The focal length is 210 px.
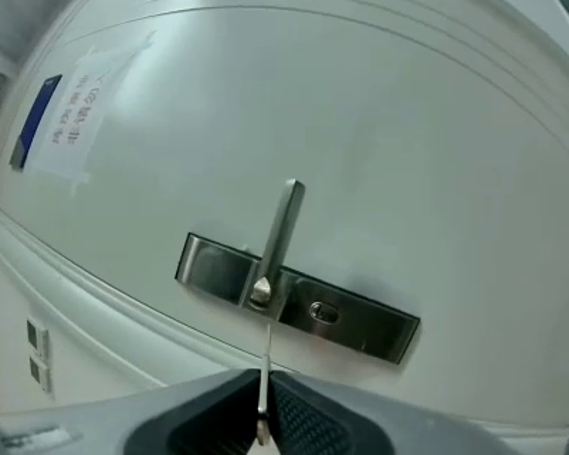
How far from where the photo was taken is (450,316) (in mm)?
236

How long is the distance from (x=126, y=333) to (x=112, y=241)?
0.146 metres

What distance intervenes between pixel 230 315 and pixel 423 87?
1.404 ft

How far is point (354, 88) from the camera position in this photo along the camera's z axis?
27.8 cm

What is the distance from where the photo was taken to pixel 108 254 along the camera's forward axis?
276 millimetres

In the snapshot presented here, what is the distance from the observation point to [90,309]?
255 mm

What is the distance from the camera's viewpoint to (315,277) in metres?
0.252

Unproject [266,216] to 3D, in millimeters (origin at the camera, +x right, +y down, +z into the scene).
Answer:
(-23, -14, 266)

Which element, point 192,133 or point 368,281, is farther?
point 192,133

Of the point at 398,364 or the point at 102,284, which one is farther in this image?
the point at 102,284

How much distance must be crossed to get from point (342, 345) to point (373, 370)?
0.063 metres

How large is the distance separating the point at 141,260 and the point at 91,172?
0.197 metres

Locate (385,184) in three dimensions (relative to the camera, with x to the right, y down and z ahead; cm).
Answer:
(12.6, -5.5, 26.1)

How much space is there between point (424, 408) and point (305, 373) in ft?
0.629

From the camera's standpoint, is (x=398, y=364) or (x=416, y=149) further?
(x=416, y=149)

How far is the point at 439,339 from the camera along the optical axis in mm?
234

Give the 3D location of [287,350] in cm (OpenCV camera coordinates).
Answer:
(0.5, 15.6, 24.5)

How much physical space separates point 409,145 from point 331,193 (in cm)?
12.8

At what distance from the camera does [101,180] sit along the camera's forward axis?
291 millimetres

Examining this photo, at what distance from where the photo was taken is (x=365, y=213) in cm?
25.8

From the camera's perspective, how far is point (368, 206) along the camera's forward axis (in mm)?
259
